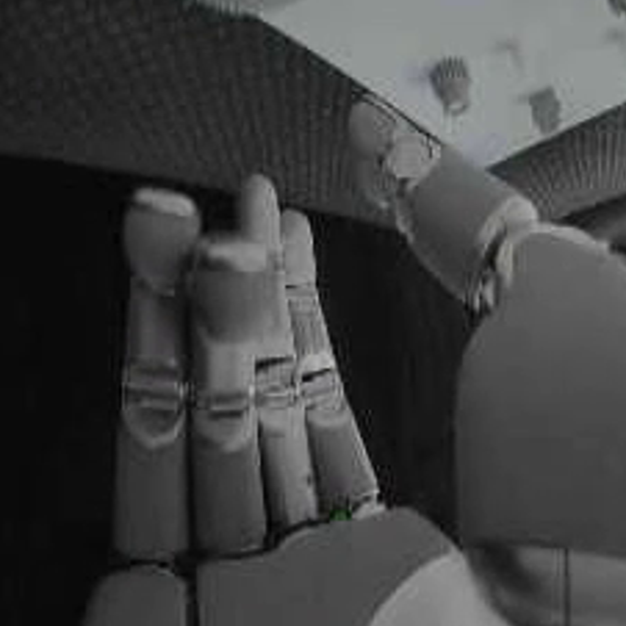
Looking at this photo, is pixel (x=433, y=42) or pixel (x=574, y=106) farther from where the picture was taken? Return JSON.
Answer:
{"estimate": "pixel (x=574, y=106)"}
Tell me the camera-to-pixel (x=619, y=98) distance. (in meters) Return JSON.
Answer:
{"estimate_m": 0.210}
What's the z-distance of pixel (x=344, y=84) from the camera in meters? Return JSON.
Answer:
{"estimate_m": 0.190}
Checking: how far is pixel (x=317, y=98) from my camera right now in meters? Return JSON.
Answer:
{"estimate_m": 0.199}
